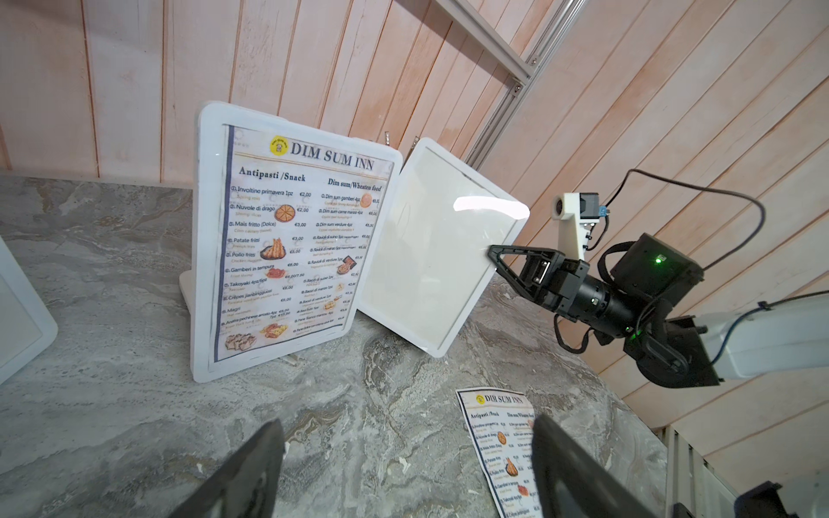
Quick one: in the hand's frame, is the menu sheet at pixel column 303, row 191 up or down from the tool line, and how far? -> up 1.3 inches
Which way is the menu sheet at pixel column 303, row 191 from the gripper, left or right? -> left
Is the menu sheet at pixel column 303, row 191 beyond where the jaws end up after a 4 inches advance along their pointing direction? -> yep
